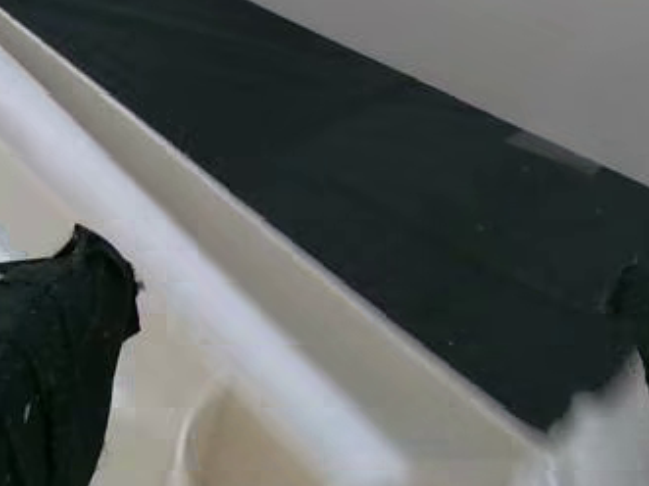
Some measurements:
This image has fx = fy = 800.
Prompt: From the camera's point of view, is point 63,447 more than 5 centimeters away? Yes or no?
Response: yes

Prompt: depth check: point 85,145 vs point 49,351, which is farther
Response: point 85,145

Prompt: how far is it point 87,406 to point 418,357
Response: 13.1 centimeters

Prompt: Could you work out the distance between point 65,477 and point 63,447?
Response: 0.3 centimeters

